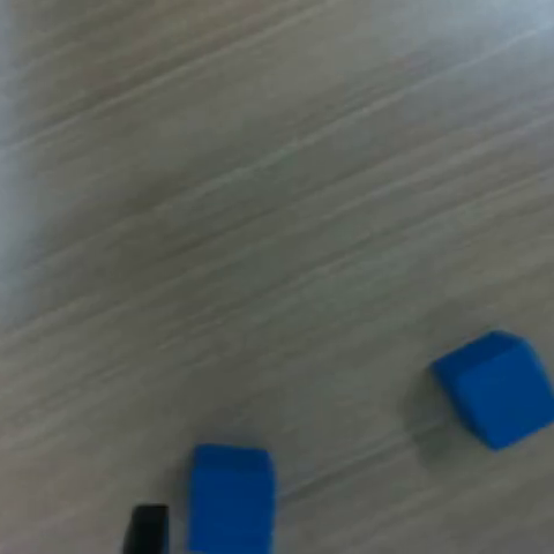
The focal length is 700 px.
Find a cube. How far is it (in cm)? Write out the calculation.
Location: (499, 389)
Endpoints: (473, 342), (525, 436)
Size in pixels = sqrt((525 - 473)^2 + (436 - 342)^2) = 107 px
Physical size ≈ 3.3 cm
Depth = focal length * physical size / size in pixels = 700 * 3.3 / 107 = 21.6 cm
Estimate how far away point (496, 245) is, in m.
0.23
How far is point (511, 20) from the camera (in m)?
0.23
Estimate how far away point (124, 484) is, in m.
0.24
